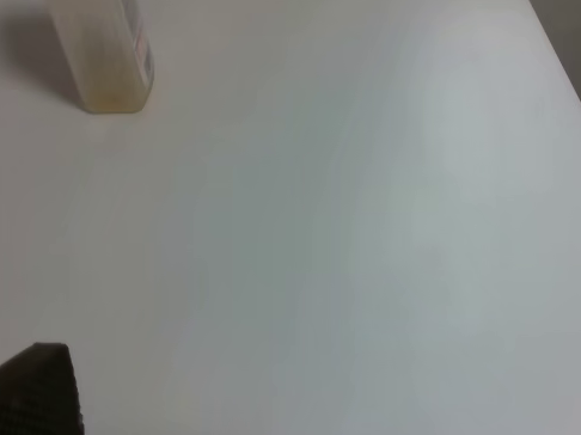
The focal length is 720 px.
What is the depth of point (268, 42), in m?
0.54
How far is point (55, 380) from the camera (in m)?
0.11
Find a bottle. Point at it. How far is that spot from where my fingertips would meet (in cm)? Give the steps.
Where the fingertips would meet: pixel (387, 412), depth: about 12.0 cm
Bottle: pixel (95, 19), depth: about 42.3 cm
Forward = object depth - fingertip depth = 42.3 - 12.0 = 30.3 cm
Right of the fingertips: about -15.9 cm
Down from the fingertips: about -15.2 cm
Distance = sqrt(forward^2 + right^2 + down^2) = sqrt(30.3^2 + (-15.9)^2 + (-15.2)^2) = 37.4 cm
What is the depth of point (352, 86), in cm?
51.0
